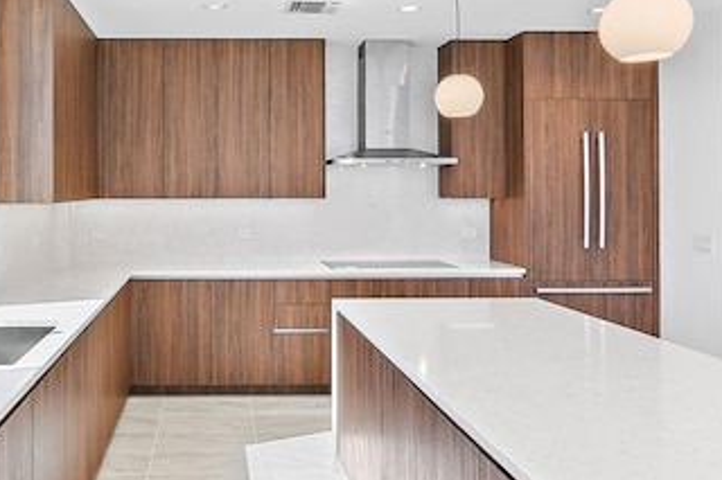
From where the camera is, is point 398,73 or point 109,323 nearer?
point 109,323

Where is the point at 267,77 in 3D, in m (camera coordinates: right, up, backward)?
(-0.65, 1.12, -5.53)

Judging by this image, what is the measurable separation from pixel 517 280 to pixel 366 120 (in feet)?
4.82

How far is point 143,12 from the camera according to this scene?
180 inches

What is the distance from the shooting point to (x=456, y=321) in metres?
3.13

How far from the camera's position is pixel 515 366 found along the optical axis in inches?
92.6

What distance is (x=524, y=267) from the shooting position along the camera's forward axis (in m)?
5.65

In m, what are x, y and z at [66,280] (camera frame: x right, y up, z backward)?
(-1.72, -0.24, -4.58)

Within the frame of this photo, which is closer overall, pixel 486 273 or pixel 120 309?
pixel 120 309

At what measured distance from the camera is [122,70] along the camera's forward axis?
5.31m

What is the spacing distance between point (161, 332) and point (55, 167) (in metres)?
1.55

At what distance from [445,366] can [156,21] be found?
3.36 metres

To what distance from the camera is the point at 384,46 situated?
573cm

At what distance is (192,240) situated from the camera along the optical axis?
5858 mm

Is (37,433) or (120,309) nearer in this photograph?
(37,433)

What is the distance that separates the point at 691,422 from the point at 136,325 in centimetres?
390

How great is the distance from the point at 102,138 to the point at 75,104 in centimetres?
86

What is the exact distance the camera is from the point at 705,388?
2134 mm

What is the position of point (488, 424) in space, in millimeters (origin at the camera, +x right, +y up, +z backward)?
(251, -377, -1774)

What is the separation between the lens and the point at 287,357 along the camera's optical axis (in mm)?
5314

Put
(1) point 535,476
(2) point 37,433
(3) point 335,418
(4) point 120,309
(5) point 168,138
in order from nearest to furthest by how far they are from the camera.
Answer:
(1) point 535,476, (2) point 37,433, (3) point 335,418, (4) point 120,309, (5) point 168,138

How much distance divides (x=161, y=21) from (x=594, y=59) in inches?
113

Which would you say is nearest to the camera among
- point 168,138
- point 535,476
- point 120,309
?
point 535,476
